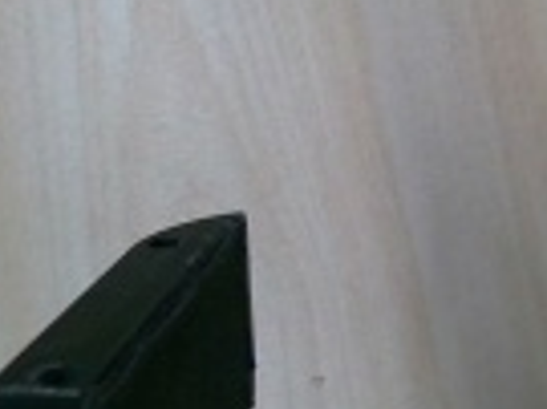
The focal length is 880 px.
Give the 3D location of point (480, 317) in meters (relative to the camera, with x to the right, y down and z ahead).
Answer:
(0.036, 0.020, 0.150)

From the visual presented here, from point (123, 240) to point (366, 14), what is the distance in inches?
2.35

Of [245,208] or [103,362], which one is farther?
[245,208]

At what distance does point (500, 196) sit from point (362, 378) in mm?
40

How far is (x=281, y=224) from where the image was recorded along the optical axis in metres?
0.161

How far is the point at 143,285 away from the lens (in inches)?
3.36

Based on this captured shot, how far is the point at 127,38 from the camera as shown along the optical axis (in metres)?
0.171

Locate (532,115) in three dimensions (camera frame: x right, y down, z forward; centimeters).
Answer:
(4.6, -1.6, 15.0)

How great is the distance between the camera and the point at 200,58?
0.547ft

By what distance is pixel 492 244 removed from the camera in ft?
0.493

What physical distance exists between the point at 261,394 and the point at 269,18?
0.221 feet

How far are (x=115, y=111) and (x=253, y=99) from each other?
0.025 m

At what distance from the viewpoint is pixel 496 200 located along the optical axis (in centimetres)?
15.1

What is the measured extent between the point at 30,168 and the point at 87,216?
0.046 ft

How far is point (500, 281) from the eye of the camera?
149 millimetres

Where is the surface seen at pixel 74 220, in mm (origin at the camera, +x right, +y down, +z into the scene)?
(-34, 3, 171)

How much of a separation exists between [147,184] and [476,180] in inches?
2.33

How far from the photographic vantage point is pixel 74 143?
0.564 ft

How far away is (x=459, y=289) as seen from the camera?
0.496ft
